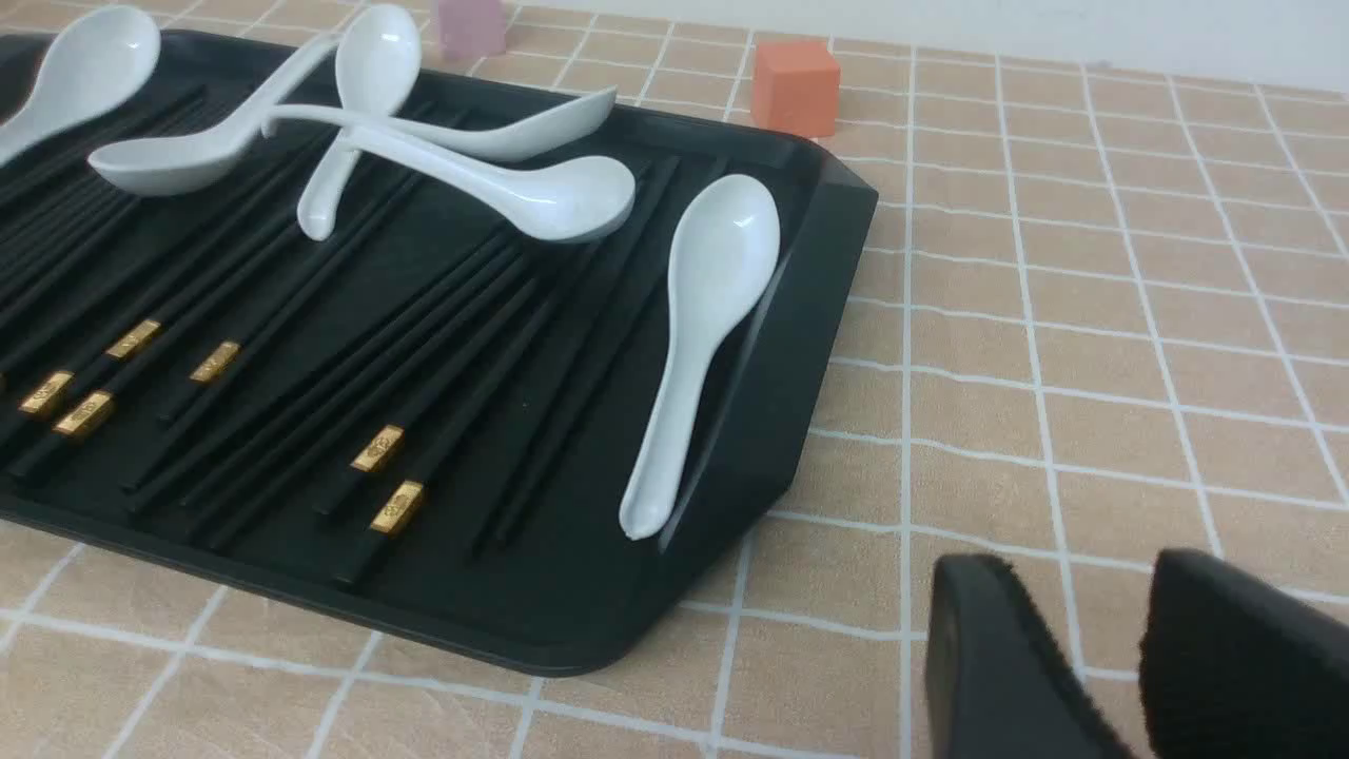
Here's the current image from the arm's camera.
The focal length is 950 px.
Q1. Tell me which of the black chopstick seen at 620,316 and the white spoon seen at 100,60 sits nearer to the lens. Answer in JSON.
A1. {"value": "black chopstick"}

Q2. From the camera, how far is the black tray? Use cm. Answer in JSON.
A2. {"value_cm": 26.8}

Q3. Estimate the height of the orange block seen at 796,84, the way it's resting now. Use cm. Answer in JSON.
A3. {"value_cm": 3.3}

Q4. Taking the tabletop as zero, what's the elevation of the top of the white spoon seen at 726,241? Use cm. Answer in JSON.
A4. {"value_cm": 3.2}

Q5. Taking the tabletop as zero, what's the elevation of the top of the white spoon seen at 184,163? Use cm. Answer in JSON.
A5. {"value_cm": 2.7}

